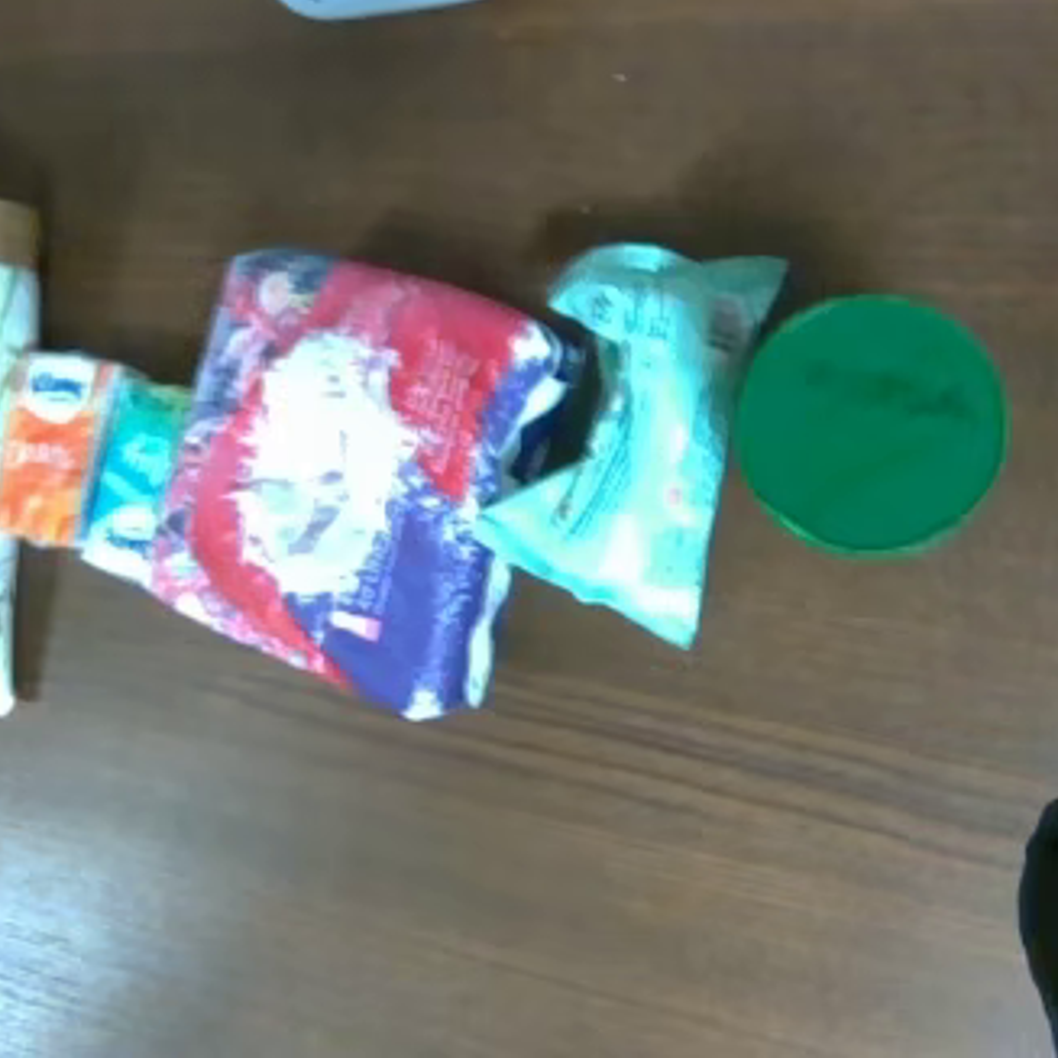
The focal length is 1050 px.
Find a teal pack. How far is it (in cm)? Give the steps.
Pixel: (600, 529)
Opposite edges: (582, 595), (667, 249)
Apparent size = sqrt((667 - 582)**2 + (595 - 249)**2) = 356 px
True size ~ 11.5 cm
Depth = focal length * true size / apparent size = 1050 * 11.5 / 356 = 33.9 cm
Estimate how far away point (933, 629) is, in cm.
33.4
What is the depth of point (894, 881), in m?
0.33
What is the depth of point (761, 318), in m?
0.34
